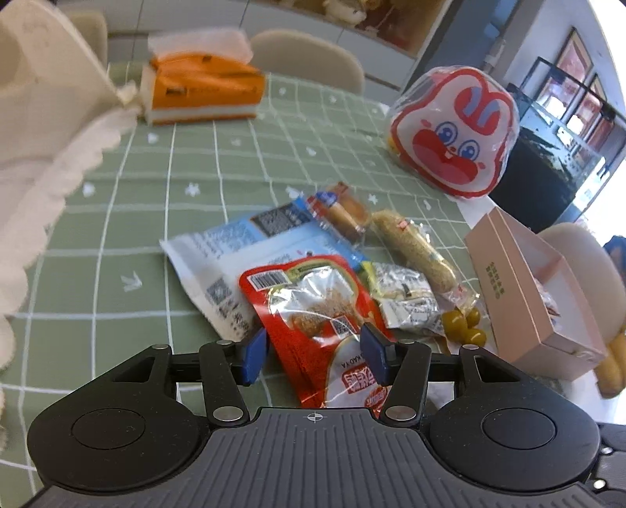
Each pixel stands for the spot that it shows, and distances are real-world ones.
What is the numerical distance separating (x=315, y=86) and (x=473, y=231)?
0.374 metres

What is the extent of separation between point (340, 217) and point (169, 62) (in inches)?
10.95

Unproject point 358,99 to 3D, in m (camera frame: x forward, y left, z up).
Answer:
(0.523, -0.088, 0.322)

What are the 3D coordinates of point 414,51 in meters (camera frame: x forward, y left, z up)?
(1.117, -0.491, 1.022)

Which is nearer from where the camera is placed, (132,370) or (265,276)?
(132,370)

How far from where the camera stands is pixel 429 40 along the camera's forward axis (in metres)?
1.041

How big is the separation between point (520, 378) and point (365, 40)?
1.399 m

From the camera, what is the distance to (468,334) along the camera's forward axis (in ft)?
0.741

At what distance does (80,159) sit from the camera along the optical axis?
0.665ft

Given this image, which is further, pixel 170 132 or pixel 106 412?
pixel 170 132

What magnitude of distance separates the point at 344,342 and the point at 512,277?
0.216m

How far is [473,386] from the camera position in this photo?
67 mm

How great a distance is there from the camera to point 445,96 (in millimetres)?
356

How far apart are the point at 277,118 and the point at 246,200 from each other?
211 millimetres

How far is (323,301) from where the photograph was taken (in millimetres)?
181

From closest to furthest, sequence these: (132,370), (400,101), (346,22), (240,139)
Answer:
(132,370) < (240,139) < (400,101) < (346,22)

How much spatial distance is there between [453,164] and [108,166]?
0.460 metres

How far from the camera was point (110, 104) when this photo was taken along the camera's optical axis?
0.266 m

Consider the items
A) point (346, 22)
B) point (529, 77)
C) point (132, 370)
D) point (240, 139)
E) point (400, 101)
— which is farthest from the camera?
point (529, 77)

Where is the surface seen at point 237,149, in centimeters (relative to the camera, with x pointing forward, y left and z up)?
(30.7, 8.7, 12.4)

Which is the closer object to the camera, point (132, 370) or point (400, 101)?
point (132, 370)

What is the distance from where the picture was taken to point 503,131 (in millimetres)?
365

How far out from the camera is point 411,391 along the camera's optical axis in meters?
0.070
